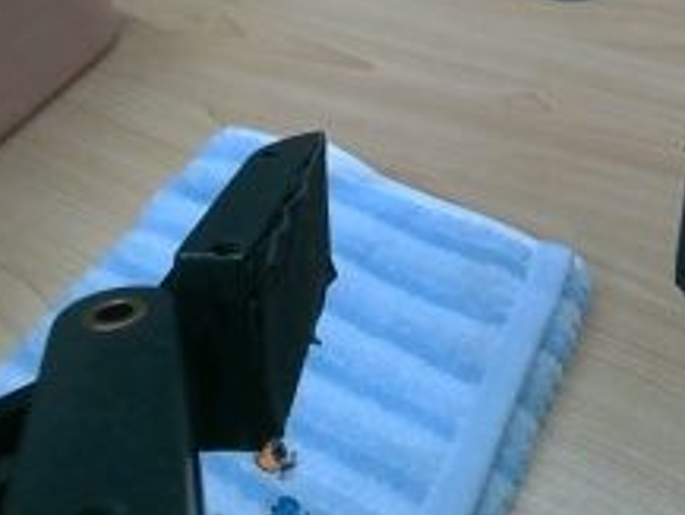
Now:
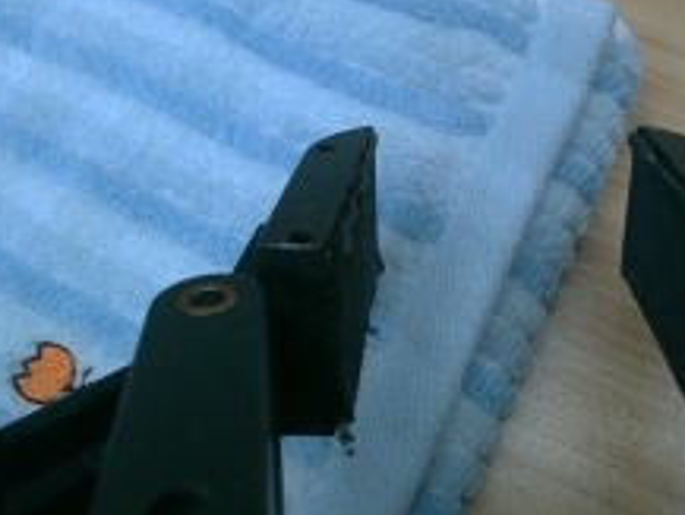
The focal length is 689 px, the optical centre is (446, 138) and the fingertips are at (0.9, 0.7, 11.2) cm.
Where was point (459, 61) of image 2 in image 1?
[488, 282]
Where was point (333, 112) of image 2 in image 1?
[418, 309]
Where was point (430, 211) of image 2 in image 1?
[475, 366]
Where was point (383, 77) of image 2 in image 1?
[446, 289]
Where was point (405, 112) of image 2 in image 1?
[459, 310]
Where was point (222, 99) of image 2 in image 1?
[356, 301]
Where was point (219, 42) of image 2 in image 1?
[353, 268]
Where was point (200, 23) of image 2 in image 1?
[342, 257]
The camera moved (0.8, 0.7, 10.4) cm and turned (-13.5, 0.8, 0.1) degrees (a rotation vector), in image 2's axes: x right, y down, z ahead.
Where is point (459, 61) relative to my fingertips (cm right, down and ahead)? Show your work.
Same point in image 1: (488, 282)
Lens distortion: small
Without the rotation = (488, 282) rotated by (13.5, -0.8, -0.1) degrees = (478, 117)
Parallax in y = 117 - 61 = 56 px
Pixels from centre = 117 - 138 = -21 px
Depth = (focal length · move down - pixels from centre · move ahead) / parallax = (689 · 0.7 - (-21) · 10.4) / 56 = (482.3 - (-218.4)) / 56 = 700.7 / 56 = 12.5 cm
Right of the camera = (x - centre x) · depth / focal length = (459 - 446) · 12.5 / 689 = 0.2 cm
Down from the camera = (y - centre y) · depth / focal length = (61 - 138) · 12.5 / 689 = -1.4 cm
From the fingertips = (right, down, depth) - fingertips = (0.2, -1.4, 12.5) - (0.9, 0.7, 11.2) = (-0.7, -2.1, 1.3) cm
Between the fingers? no
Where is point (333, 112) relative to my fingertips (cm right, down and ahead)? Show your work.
Same point in image 1: (418, 309)
Lens distortion: small
Without the rotation = (418, 309) rotated by (13.5, -0.8, -0.1) degrees = (409, 143)
Parallax in x = 409 - 333 = 76 px
Pixels from centre = 409 - 446 = -37 px
Depth = (focal length · move right - pixels from centre · move ahead) / parallax = (689 · 0.8 - (-37) · 10.4) / 76 = (551.2 - (-384.8)) / 76 = 936 / 76 = 12.3 cm
Right of the camera = (x - centre x) · depth / focal length = (333 - 446) · 12.3 / 689 = -2.0 cm
Down from the camera = (y - centre y) · depth / focal length = (112 - 138) · 12.3 / 689 = -0.5 cm
From the fingertips = (right, down, depth) - fingertips = (-2.0, -0.5, 12.3) - (0.9, 0.7, 11.2) = (-2.9, -1.2, 1.1) cm
Between the fingers? maybe
